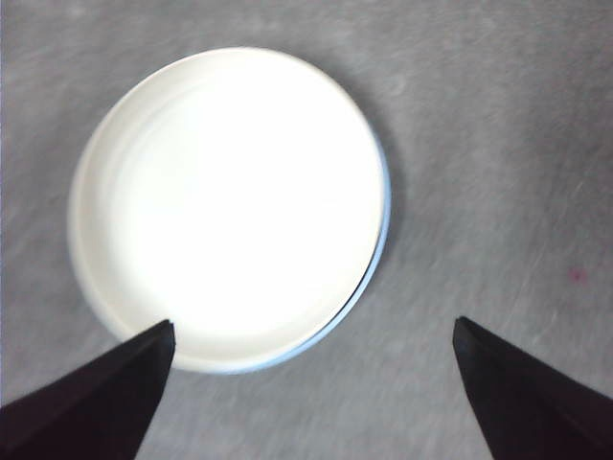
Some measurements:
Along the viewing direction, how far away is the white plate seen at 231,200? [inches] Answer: about 12.3 in
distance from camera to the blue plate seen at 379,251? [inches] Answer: about 10.3 in
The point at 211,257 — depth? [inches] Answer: about 12.0 in
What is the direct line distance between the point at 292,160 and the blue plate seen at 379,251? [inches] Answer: about 3.8 in
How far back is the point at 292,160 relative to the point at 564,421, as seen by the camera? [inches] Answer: about 9.2 in
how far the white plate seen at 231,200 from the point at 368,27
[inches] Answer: about 6.5 in
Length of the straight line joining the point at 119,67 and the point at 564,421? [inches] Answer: about 15.4 in
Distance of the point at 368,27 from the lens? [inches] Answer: about 12.8 in
